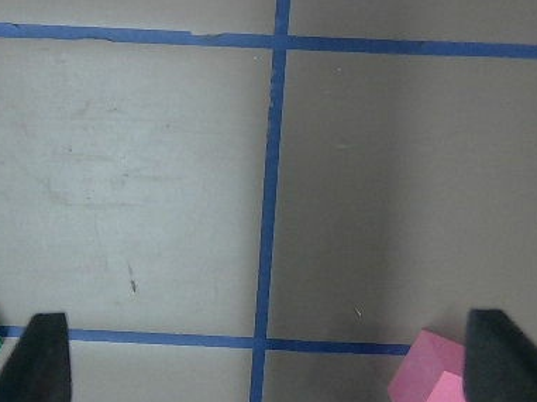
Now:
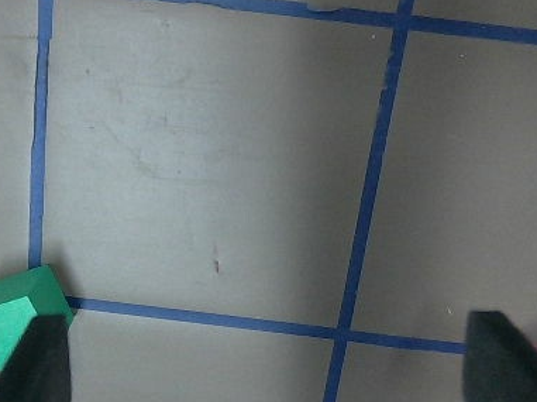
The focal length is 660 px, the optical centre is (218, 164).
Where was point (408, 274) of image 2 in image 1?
[315, 280]
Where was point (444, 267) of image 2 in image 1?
[349, 271]
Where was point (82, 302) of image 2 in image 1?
[8, 330]
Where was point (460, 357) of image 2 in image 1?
[376, 358]
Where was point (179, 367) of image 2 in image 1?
[108, 387]
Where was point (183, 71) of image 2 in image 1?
[82, 102]
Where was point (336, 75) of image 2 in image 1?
[224, 96]
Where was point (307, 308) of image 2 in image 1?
[224, 320]
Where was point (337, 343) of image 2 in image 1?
[256, 352]
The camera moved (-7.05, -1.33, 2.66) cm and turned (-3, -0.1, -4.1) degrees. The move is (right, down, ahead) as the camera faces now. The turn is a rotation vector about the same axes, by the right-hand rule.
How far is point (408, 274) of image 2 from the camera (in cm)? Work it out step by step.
Match in image 1: (315, 280)
Lens distortion: small
Corrected for the turn = (315, 280) rotated by (3, 0.1, 4.1) degrees = (308, 251)
Parallax in x = 308 - 408 = -100 px
Pixels from centre = 308 - 218 = 90 px
Depth = (focal length × move right - pixels from centre × move ahead) / parallax = (660 × (-7.05) - 90 × 2.66) / (-100) = (-4653 - 239.4) / (-100) = -4892.4 / (-100) = 48.9 cm
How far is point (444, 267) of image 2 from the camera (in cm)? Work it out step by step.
Match in image 1: (349, 271)
Lens distortion: small
Corrected for the turn = (349, 271) rotated by (3, 0.1, 4.1) degrees = (343, 245)
Parallax in x = 343 - 444 = -101 px
Pixels from centre = 343 - 218 = 125 px
Depth = (focal length × move right - pixels from centre × move ahead) / parallax = (660 × (-7.05) - 125 × 2.66) / (-101) = (-4653 - 332.5) / (-101) = -4985.5 / (-101) = 49.4 cm
